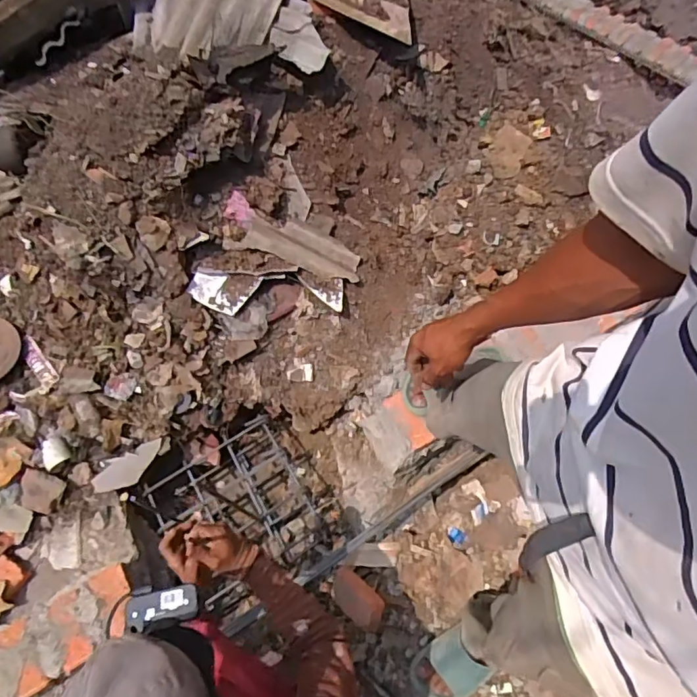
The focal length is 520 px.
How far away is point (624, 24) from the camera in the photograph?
2.19 metres

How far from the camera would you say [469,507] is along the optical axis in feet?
4.59

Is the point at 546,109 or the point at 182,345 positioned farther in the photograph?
the point at 546,109

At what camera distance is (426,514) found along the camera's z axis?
1419mm

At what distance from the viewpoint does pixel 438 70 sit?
1.56 m

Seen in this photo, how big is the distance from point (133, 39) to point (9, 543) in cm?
142.3

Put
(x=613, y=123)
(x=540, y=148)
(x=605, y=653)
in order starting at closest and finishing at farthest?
(x=605, y=653), (x=540, y=148), (x=613, y=123)

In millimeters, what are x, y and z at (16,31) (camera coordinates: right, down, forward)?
(-883, -841, 1389)

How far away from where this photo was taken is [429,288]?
5.182 ft

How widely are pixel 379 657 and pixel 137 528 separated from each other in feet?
2.26

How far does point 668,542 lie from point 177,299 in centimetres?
128.2

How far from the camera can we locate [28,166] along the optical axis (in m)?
1.35

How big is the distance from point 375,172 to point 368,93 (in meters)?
0.22

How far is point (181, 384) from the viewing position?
1401mm

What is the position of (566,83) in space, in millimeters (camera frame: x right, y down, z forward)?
(766, -930, 1838)

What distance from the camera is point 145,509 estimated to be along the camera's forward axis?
1.42m

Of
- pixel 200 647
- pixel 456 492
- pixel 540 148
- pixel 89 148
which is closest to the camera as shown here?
pixel 200 647

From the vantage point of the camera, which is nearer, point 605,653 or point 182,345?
point 605,653

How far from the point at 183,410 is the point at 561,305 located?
3.787 feet

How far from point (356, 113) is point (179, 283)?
71.8cm

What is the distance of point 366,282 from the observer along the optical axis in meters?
1.50

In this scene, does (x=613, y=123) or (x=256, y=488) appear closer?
(x=256, y=488)

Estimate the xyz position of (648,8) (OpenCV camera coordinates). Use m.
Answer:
(1.263, -1.429, 2.201)
